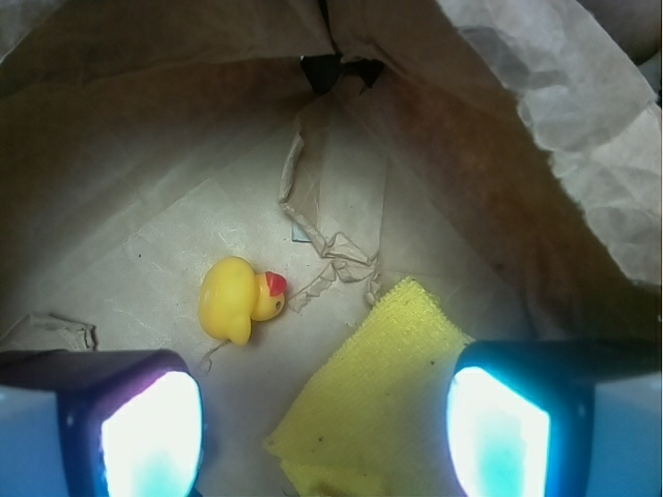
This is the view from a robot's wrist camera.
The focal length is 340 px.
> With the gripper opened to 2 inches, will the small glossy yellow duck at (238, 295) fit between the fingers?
yes
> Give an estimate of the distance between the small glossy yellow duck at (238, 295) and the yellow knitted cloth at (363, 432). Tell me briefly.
Looks like 2.5 inches.
